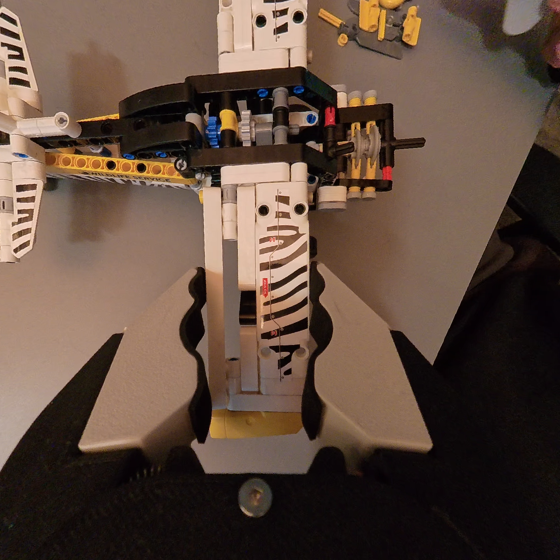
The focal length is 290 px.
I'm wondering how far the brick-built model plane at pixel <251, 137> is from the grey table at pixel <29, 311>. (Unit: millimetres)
174 millimetres
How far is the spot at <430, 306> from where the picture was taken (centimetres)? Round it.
27 centimetres
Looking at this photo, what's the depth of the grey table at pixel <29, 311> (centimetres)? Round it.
17 centimetres
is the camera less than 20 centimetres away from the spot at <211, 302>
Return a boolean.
True
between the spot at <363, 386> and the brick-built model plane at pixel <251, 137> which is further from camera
The brick-built model plane at pixel <251, 137>
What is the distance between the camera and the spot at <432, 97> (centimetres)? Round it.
29 centimetres
